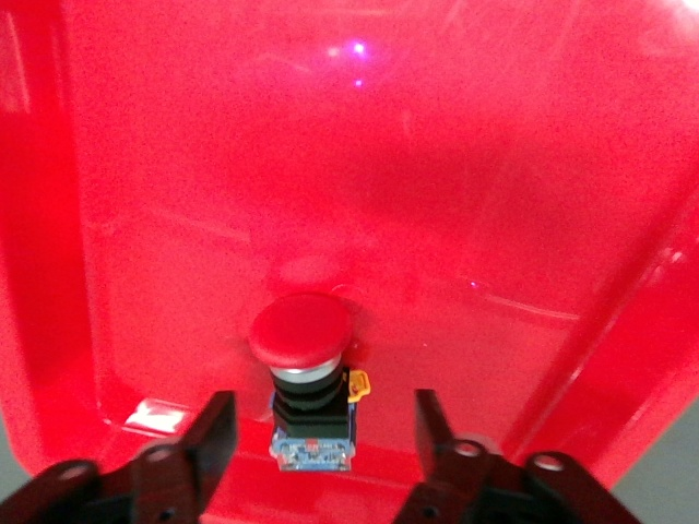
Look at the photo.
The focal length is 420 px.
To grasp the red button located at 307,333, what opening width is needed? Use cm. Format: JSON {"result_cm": 4.0}
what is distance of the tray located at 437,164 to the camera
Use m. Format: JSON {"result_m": 0.145}
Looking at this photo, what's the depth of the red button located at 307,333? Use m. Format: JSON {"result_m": 0.160}
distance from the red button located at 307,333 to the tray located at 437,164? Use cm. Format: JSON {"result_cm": 7.8}
